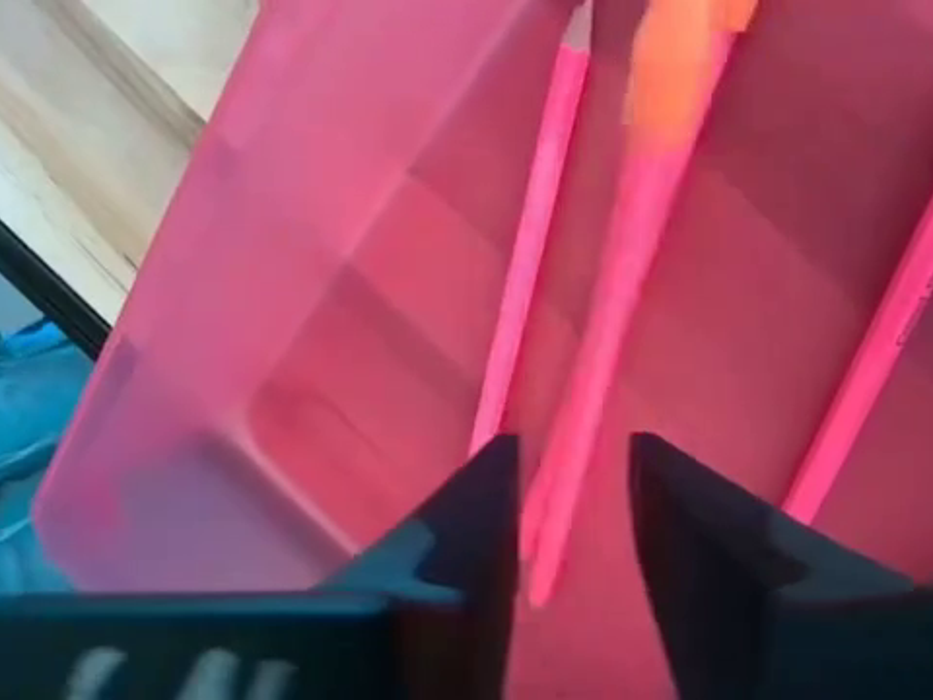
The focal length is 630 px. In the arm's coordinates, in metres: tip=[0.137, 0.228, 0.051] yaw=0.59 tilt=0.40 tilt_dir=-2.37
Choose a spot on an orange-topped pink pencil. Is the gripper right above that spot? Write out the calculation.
Orange-topped pink pencil: at (617, 292)
Where the gripper would land: (654, 334)
Error right in the picture ≈ -0.010 m
Error up in the picture ≈ 0.010 m
Picture right, in the arm's axes = (cos(yaw), sin(yaw)) = (cos(0.59), sin(0.59)) = (0.831, 0.556)
Picture up, in the arm's axes = (-sin(yaw), cos(yaw)) = (-0.556, 0.831)
Move = error right × picture right + error up × picture up = -0.010 × (0.831, 0.556) + 0.010 × (-0.556, 0.831) = (-0.014, 0.003) m
New position = tip + move = (0.137, 0.228) + (-0.014, 0.003) = (0.123, 0.231) m
Length of the move = √((-0.014)² + 0.003²) = 0.014 m
Lined up (within 0.02 m)? 0.014 < 0.02, so yes
